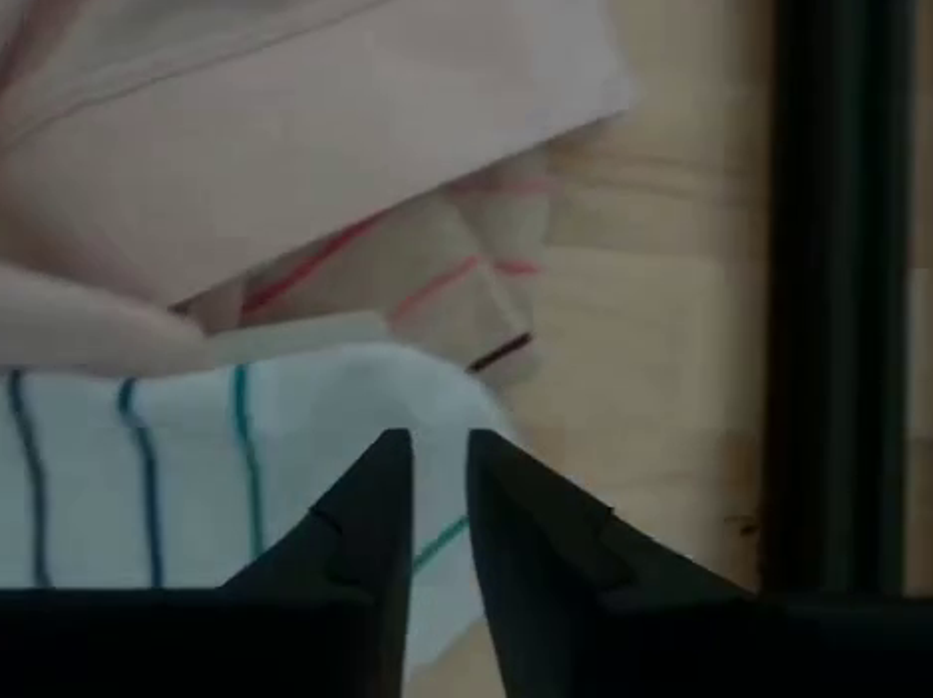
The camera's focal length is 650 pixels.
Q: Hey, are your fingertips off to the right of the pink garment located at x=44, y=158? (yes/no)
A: Yes
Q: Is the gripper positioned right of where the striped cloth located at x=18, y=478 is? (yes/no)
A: Yes
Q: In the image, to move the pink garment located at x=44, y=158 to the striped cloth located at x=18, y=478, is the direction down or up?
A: Down
